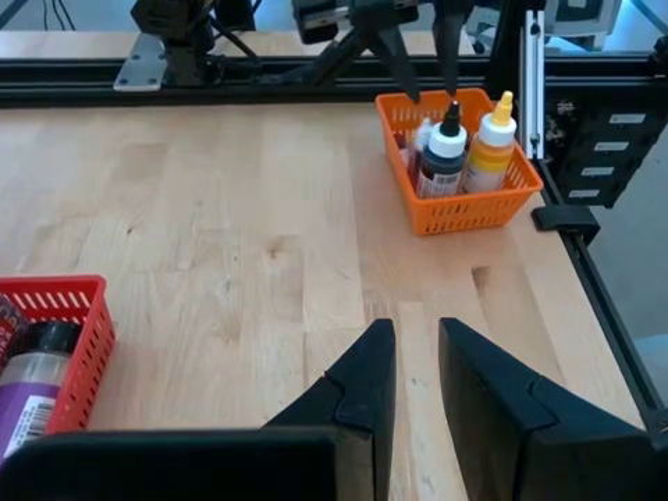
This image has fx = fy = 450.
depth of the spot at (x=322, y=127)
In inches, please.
Approx. 19.9 in
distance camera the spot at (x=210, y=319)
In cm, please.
Approx. 35.3 cm
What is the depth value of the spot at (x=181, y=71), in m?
Approx. 0.514 m
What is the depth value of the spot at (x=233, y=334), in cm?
Approx. 34.4 cm
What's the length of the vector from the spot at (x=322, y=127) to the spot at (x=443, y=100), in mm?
Approx. 138 mm
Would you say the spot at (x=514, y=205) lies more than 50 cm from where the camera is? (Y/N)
N
